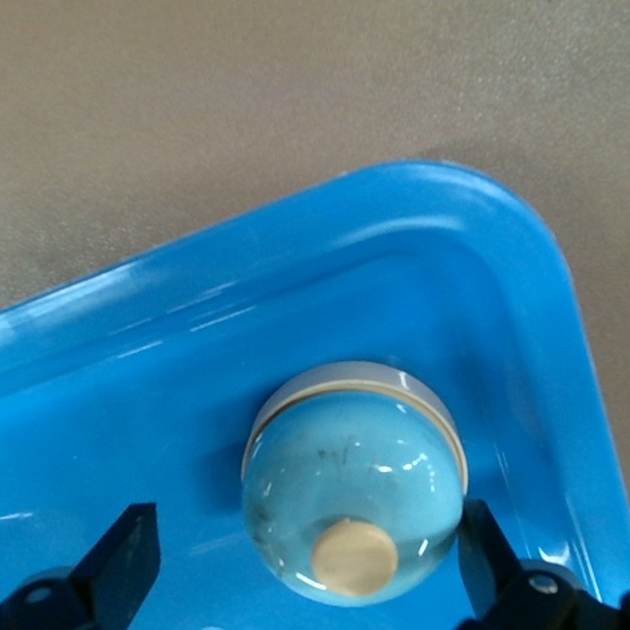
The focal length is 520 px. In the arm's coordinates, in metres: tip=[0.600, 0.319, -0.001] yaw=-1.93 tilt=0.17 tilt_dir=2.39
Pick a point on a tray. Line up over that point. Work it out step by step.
Tray: at (107, 393)
Spot straight below the gripper: (307, 511)
Error right in the picture: about -0.060 m
Error up in the picture: about 0.040 m
Picture right, in the arm's axes = (cos(yaw), sin(yaw)) = (cos(-1.93), sin(-1.93)) = (-0.352, -0.936)
Picture up, in the arm's axes = (-sin(yaw), cos(yaw)) = (0.936, -0.352)
Move = error right * picture right + error up * picture up = -0.060 * (-0.352, -0.936) + 0.040 * (0.936, -0.352) = (0.059, 0.042) m
Goal = tip + move = (0.600, 0.319) + (0.059, 0.042) = (0.659, 0.361) m
Length of the move = sqrt(0.059^2 + 0.042^2) = 0.072 m
Lined up before moving (within 0.02 m)? 0.072 >= 0.02, so no
